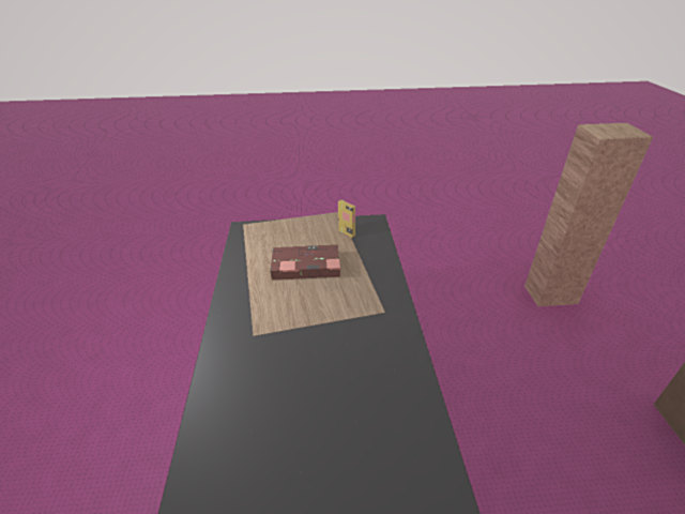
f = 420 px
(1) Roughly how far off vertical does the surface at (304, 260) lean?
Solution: Approx. 90 degrees.
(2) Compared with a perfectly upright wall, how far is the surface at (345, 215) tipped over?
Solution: Approx. 0 degrees.
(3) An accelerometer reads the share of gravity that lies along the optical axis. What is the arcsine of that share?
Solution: Approx. 37 degrees.
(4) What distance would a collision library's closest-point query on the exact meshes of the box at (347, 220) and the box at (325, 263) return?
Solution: Approx. 9.6cm.
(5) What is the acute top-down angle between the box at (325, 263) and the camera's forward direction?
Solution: Approx. 87 degrees.
